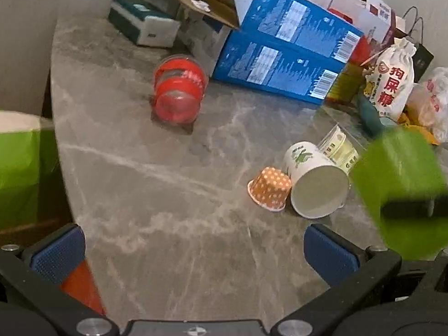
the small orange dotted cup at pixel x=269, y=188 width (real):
4.3 cm
